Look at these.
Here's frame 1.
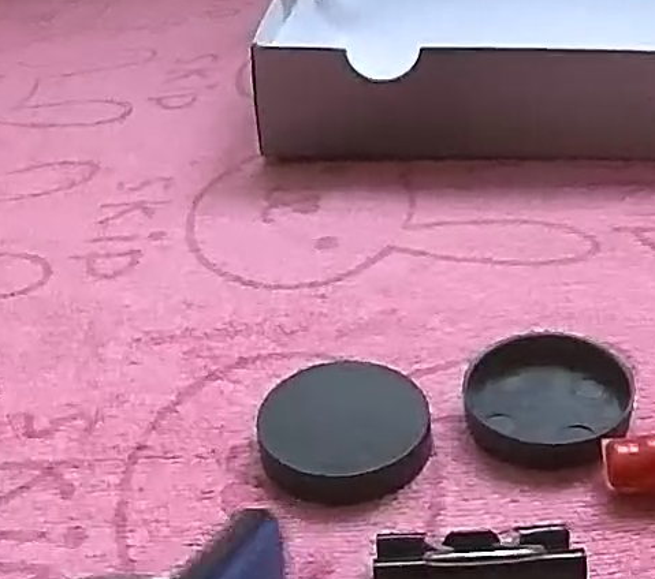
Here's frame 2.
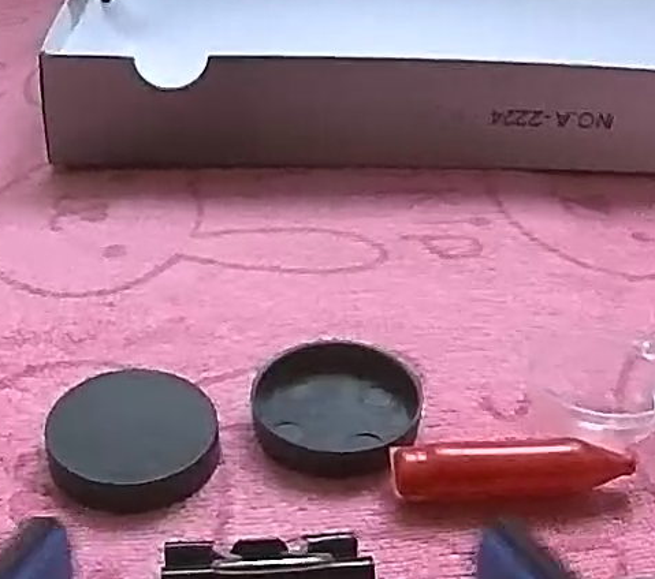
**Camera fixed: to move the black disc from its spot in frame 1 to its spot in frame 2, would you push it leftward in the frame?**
Yes

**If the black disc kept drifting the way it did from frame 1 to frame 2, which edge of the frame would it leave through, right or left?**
Left

